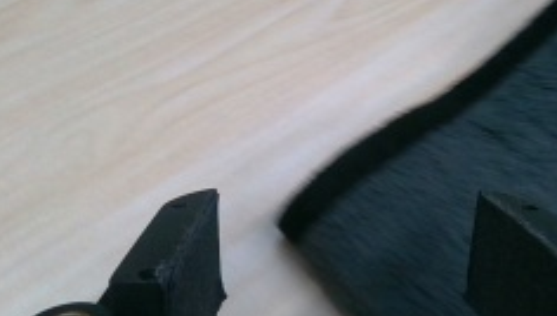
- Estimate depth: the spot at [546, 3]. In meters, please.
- Roughly 0.209 meters from the viewpoint.
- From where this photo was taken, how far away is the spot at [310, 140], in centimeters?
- Estimated at 16.7 centimeters.
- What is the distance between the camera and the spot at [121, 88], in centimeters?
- Looks like 17.9 centimeters.
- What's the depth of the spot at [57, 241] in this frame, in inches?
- 5.7 inches from the camera.
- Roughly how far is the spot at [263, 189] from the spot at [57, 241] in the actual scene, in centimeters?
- I'd say 6.0 centimeters.
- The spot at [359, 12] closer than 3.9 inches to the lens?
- no
